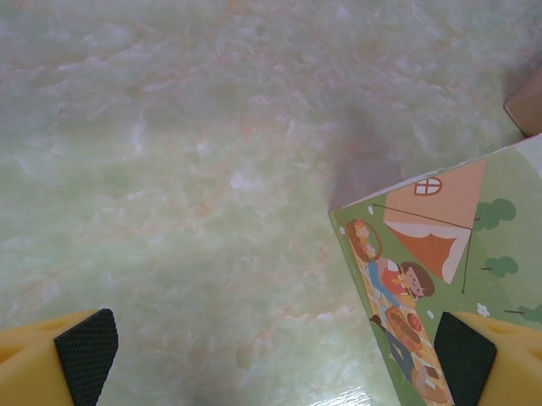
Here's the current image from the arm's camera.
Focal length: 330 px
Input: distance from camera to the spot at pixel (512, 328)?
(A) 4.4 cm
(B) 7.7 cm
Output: (B) 7.7 cm
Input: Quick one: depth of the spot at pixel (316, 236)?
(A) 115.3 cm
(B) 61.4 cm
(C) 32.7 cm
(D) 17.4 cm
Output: (C) 32.7 cm
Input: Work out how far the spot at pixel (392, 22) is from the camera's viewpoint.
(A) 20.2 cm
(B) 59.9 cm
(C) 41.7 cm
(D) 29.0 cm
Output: (C) 41.7 cm
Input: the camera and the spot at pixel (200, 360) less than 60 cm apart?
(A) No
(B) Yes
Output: (B) Yes
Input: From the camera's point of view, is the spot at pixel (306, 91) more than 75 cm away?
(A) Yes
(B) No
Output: (B) No
